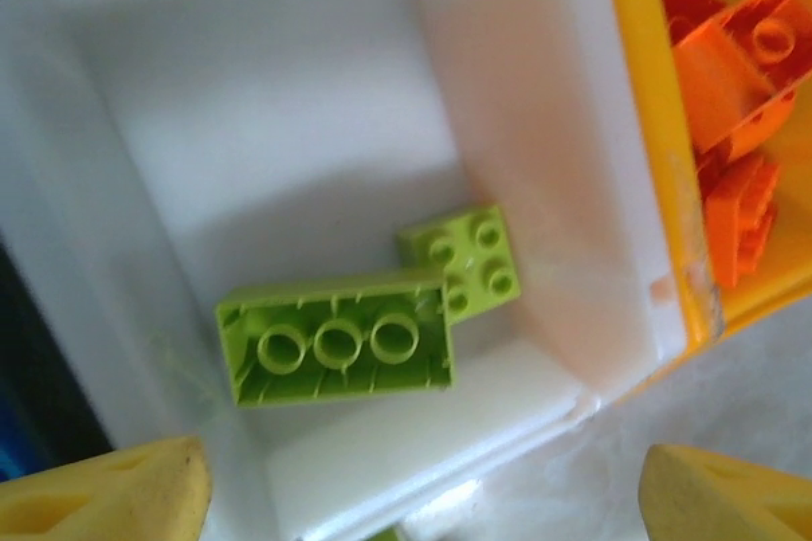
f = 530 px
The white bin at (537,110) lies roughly 8.9 centimetres from the fingertips.
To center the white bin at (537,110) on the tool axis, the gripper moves 2.8 centimetres to the right and 5.1 centimetres up.
